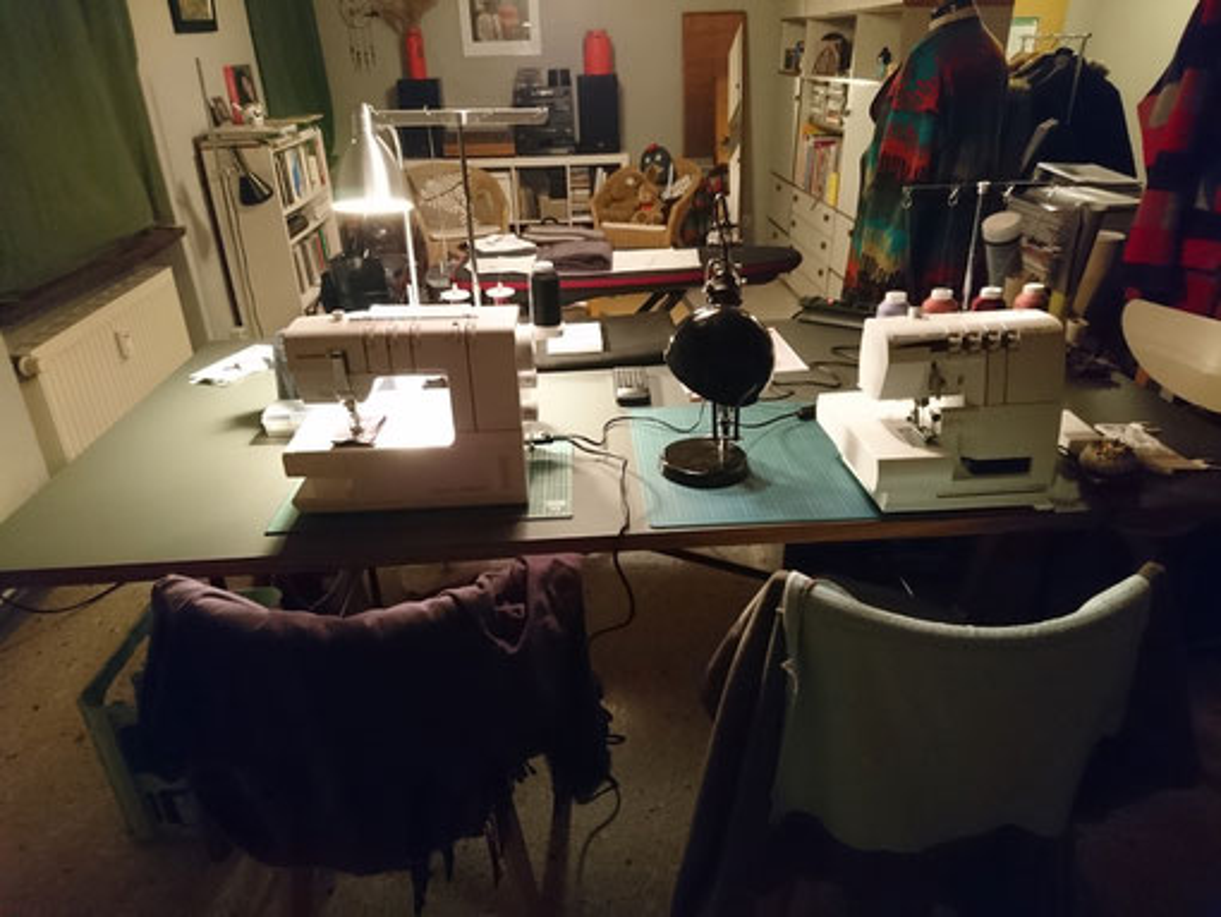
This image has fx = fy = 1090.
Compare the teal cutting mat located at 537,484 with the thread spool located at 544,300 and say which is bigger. Looks like the teal cutting mat.
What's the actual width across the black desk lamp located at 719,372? About 0.5 feet.
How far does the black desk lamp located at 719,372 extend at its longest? About 1.3 feet.
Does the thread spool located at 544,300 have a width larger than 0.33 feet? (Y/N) N
